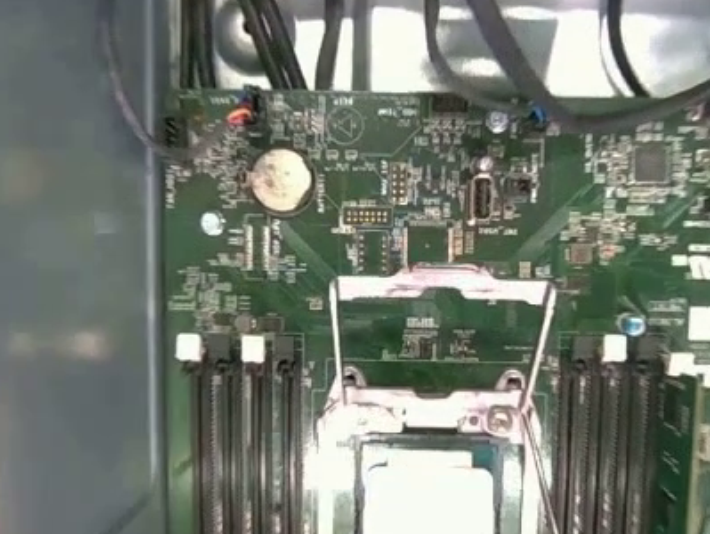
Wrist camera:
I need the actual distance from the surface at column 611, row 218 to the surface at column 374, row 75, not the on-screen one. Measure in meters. 0.097 m
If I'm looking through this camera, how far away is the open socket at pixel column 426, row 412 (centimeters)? 23.6 cm
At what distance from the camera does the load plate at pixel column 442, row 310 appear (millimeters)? 240 mm
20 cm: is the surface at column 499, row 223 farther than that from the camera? Yes
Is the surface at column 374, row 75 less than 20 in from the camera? Yes
